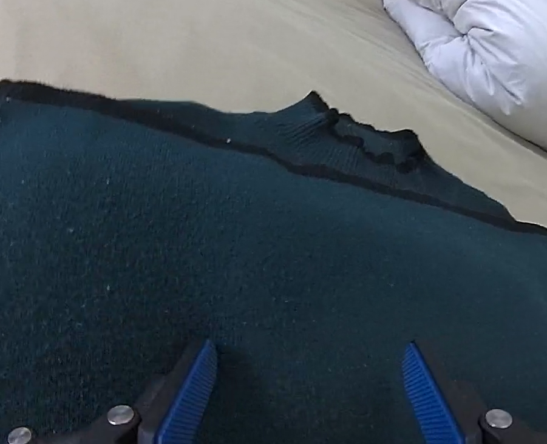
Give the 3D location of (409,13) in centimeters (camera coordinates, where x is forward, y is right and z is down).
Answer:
(64.4, 26.7, -43.6)

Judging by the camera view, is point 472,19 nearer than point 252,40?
No

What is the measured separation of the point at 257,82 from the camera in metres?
0.254

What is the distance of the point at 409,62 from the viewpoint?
49.8cm

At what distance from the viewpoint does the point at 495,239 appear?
0.746 feet

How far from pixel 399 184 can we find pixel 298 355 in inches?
5.91

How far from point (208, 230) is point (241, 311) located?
0.114ft

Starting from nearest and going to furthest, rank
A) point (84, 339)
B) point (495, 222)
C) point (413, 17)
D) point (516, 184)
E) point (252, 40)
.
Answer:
point (84, 339) < point (495, 222) < point (252, 40) < point (516, 184) < point (413, 17)

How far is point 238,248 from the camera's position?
0.144 metres

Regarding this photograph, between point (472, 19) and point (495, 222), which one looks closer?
point (495, 222)

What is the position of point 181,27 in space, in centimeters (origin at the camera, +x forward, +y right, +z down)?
(26.7, -7.7, -15.7)

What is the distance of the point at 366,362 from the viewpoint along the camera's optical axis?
5.22 inches

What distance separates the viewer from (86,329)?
3.97 inches

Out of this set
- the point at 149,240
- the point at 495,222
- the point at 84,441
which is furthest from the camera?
the point at 495,222

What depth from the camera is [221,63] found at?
251mm

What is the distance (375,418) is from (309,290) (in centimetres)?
5.6

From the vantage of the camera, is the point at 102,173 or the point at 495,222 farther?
the point at 495,222

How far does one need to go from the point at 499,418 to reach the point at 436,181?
223mm

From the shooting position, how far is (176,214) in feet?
0.460

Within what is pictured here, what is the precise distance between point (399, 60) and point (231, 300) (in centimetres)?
47.2

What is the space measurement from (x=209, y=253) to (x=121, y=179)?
0.046 metres

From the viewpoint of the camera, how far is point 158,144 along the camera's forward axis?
0.160 meters

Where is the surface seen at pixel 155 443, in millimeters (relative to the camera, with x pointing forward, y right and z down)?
(64, -25, 44)
